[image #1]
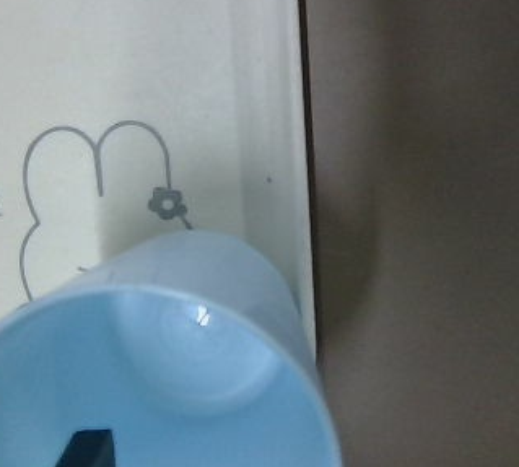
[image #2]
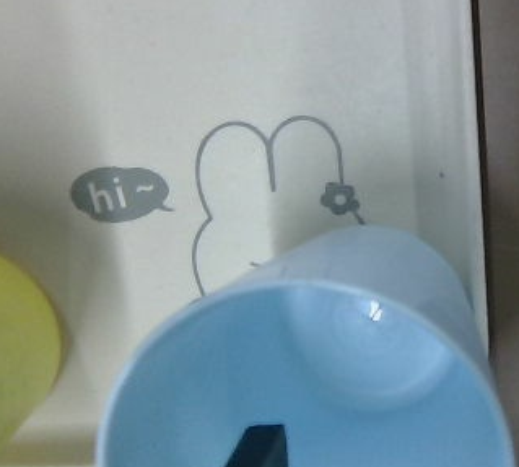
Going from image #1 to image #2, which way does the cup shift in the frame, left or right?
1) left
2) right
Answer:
2)
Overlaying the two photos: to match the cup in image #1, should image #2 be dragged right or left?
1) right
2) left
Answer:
2)
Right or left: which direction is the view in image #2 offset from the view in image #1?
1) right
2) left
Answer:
2)
